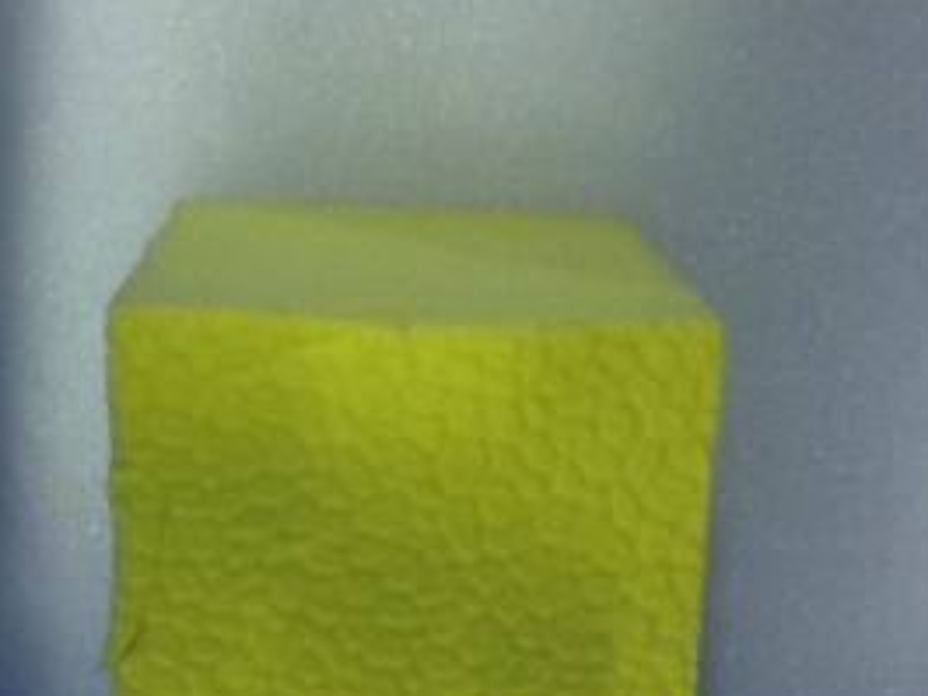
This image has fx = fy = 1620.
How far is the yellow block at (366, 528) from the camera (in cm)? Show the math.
True span ≈ 5.7 cm
Opposite edges: (115, 517), (706, 544)
Span in the image = √((706 - 115)² + (544 - 517)²) = 592 px
Distance from the camera = focal length × true span / span in the image = 1620 × 5.7 / 592 = 15.6 cm
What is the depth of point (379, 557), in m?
0.157
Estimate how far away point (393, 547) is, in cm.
15.7
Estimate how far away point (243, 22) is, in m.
0.202
